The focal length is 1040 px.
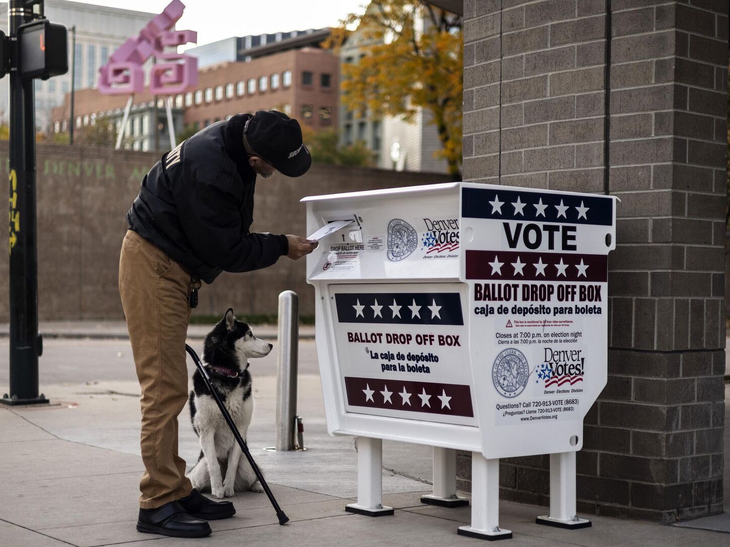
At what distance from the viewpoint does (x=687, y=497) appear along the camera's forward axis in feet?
17.2

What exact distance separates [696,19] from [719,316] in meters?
1.55

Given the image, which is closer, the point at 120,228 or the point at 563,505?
the point at 563,505

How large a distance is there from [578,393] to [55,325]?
21465 mm

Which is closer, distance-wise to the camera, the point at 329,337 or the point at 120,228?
the point at 329,337

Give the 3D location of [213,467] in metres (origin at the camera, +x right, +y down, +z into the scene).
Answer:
(-0.84, 1.08, 5.74)

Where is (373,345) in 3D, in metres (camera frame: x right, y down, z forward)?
(0.04, 0.36, 5.15)

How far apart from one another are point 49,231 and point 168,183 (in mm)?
21978

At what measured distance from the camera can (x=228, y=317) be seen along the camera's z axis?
5.81 m

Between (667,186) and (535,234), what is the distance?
844 mm

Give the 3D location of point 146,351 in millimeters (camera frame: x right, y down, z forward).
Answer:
(-1045, 372, 4944)

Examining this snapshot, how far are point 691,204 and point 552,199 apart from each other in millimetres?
869

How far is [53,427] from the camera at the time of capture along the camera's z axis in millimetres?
8746

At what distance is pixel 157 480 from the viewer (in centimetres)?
493

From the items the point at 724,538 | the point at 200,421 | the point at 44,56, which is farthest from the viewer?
the point at 44,56

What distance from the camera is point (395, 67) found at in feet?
93.6

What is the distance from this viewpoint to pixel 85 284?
85.9ft

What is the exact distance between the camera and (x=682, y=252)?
17.3 ft

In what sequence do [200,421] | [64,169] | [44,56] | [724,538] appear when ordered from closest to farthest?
[724,538] < [200,421] < [44,56] < [64,169]

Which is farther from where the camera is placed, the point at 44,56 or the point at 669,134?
the point at 44,56

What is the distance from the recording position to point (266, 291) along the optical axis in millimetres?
28824

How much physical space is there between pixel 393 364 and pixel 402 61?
24282 millimetres

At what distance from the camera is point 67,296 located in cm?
2597
